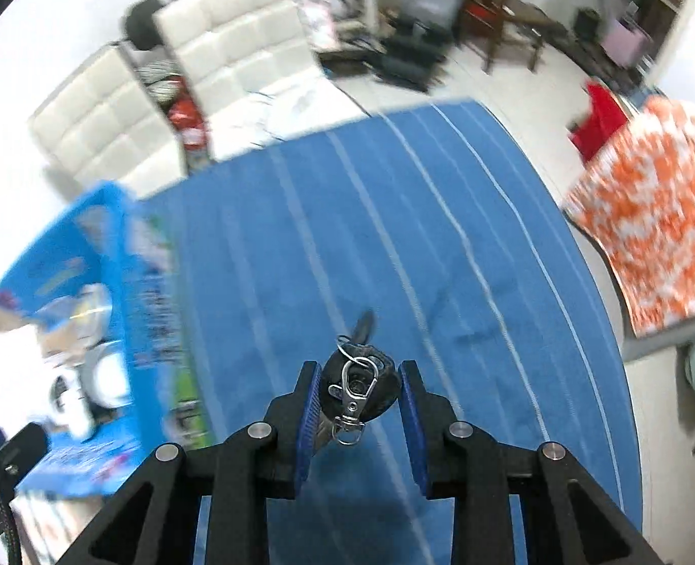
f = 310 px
How far is pixel (438, 231) from me, looking through this camera in metres? Reply in plain English.
Pixel (438, 231) sits about 0.300 m away.

How far does the camera sit from pixel (488, 295) in metres? Reply in plain English.
About 0.274 m.

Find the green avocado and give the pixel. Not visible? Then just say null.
null

Find the black key and give the pixel. Not visible? Then just say null.
(358, 387)

